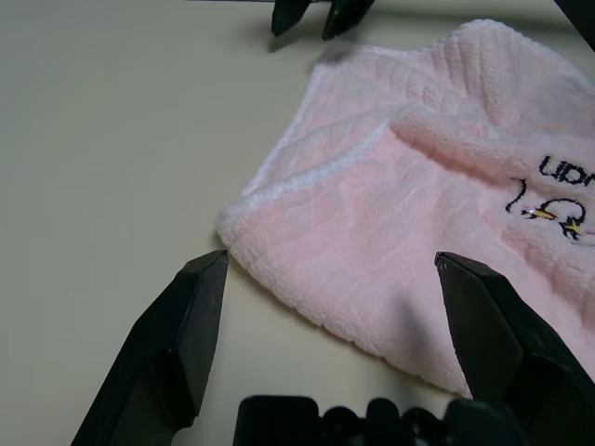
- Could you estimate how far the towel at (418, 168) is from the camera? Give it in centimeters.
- I'd estimate 22.1 centimeters.
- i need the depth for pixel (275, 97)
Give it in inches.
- Somewhere near 11.2 inches.
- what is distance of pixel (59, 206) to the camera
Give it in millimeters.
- Pixel (59, 206) sits about 208 millimeters away.
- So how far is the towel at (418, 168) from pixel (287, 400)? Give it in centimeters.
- Close to 18.7 centimeters.
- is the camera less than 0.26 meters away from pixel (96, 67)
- no
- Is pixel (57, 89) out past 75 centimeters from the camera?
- no
